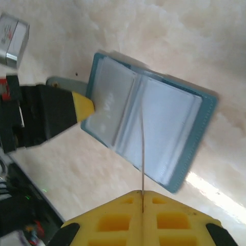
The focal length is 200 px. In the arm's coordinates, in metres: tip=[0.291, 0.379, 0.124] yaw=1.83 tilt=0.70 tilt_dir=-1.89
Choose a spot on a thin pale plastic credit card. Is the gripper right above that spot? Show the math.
Thin pale plastic credit card: pixel (142, 148)
Where the gripper would land: (213, 155)
Gap right in the image ≈ -0.074 m
Gap up in the image ≈ -0.002 m
Image right, in the arm's axes = (cos(yaw), sin(yaw)) = (cos(1.83), sin(1.83)) = (-0.256, 0.967)
Image up, in the arm's axes = (-sin(yaw), cos(yaw)) = (-0.967, -0.256)
Move = gap right · image right + gap up · image up = -0.074 · (-0.256, 0.967) + (-0.002) · (-0.967, -0.256) = (0.021, -0.071) m
New position = tip + move = (0.291, 0.379) + (0.021, -0.071) = (0.312, 0.308) m
Length of the move = √(0.021² + (-0.071)²) = 0.074 m
Lined up (within 0.02 m)? 0.074 ≥ 0.02, so no
